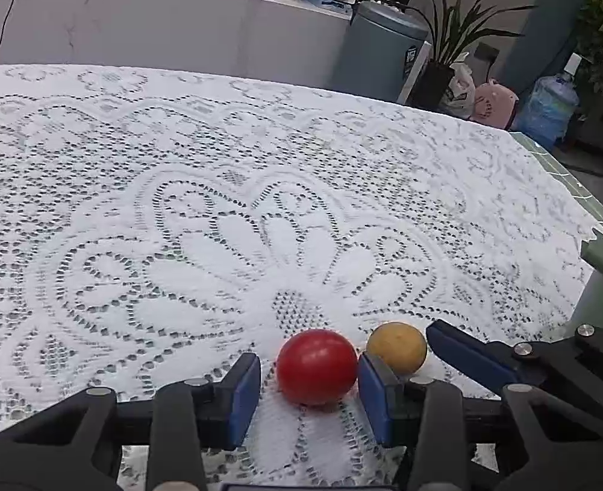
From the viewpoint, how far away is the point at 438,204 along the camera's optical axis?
34.1 centimetres

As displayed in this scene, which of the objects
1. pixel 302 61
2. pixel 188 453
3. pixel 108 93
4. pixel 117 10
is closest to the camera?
pixel 188 453

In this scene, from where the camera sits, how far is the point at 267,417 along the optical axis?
16.4 cm

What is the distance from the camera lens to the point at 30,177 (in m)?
0.222

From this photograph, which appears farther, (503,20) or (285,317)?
(503,20)

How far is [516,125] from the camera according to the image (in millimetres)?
2229

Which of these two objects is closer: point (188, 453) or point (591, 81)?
point (188, 453)

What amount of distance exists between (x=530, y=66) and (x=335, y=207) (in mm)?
2537

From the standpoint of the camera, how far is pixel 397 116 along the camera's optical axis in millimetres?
468

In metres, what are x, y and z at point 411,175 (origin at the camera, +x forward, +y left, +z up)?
(0.363, -0.091, 0.058)

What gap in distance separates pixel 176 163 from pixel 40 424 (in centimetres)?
21.7

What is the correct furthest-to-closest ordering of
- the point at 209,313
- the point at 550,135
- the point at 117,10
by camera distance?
the point at 550,135, the point at 117,10, the point at 209,313

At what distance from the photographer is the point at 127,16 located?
45.92 inches

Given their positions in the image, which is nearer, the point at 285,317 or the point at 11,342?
the point at 11,342

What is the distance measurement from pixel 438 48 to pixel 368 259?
1840mm

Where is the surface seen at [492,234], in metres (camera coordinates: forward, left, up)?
(0.336, -0.152, 0.009)

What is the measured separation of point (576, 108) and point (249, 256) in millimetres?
2675

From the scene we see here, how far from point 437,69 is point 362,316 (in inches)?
72.73

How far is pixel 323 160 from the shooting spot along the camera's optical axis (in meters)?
0.334

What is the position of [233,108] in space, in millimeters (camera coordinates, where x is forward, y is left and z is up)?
(356, 56, 112)

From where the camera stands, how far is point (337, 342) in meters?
0.168

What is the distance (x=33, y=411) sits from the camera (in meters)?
0.132

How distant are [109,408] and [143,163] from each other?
0.204m
